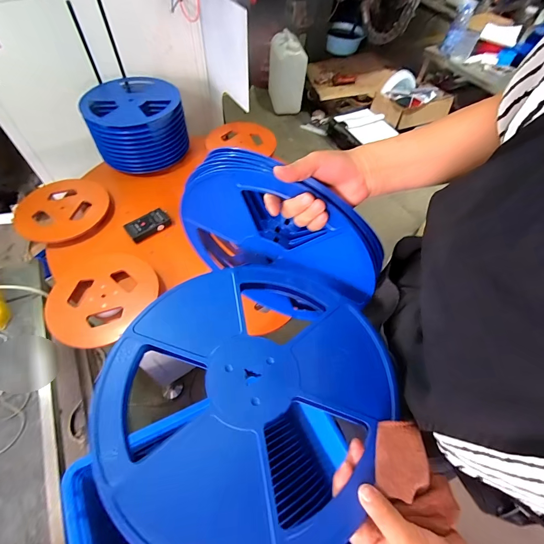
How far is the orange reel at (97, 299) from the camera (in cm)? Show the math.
Opposite edges: (47, 297), (157, 297)
Physical size ≈ 29.6 cm
Apparent size = 157 - 47 = 110 px
Focal length ≈ 300 px
Distance = focal length * physical size / apparent size = 300 * 29.6 / 110 = 80.7 cm
